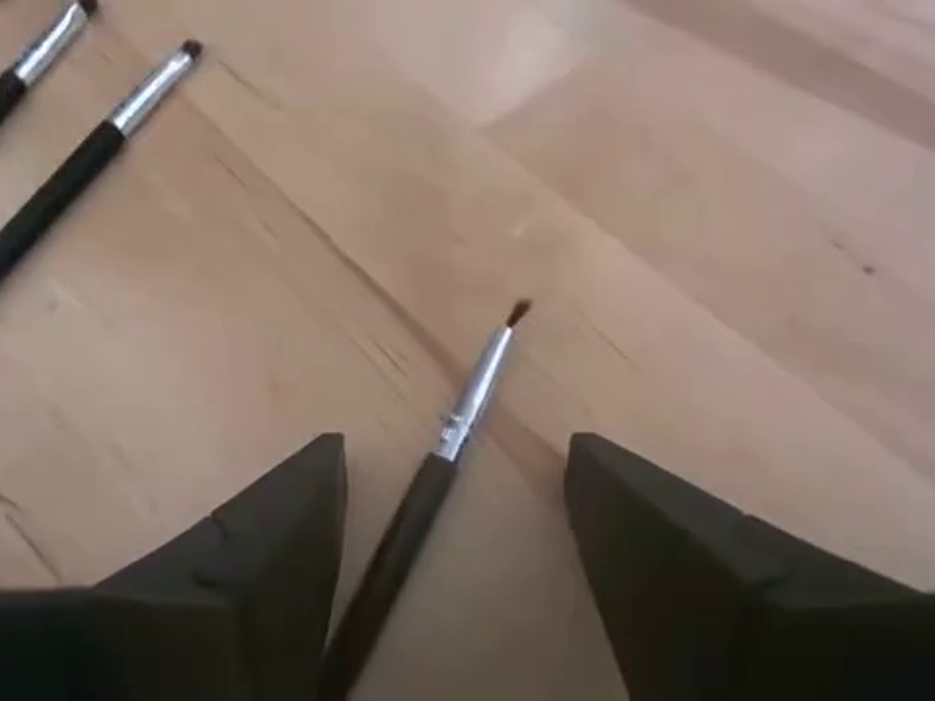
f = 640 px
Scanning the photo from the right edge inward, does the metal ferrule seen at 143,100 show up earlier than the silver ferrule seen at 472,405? No
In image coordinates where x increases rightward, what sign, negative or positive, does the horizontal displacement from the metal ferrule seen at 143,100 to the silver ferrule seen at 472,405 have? Positive
